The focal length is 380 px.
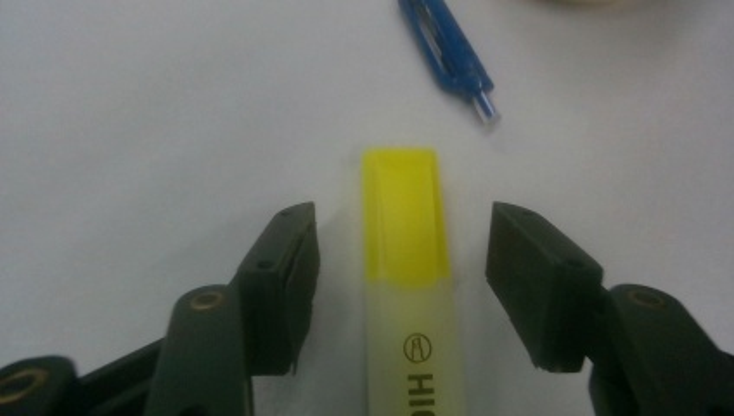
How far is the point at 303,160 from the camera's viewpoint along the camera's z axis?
0.410ft

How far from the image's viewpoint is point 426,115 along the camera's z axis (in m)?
0.134

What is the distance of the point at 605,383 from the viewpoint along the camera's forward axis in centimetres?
6.5

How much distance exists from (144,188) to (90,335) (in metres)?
0.045

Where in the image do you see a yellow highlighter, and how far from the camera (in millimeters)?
(407, 252), 105 millimeters

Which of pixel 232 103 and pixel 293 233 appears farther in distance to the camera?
pixel 232 103

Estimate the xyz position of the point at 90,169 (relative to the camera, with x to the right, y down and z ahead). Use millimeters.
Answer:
(-88, -13, 118)

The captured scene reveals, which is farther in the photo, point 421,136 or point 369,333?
point 421,136

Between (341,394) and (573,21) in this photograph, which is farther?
(573,21)

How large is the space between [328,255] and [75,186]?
0.082m

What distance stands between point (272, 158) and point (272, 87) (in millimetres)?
27

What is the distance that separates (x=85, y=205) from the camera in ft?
0.377

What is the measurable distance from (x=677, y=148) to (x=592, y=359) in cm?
11.3

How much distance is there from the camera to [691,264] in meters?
0.125

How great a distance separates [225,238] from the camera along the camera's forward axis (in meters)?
0.116

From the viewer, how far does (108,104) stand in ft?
0.411

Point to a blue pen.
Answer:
[449,56]

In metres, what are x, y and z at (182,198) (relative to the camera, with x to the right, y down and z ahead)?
(-0.058, -0.003, 0.118)

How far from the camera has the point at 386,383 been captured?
0.096 meters
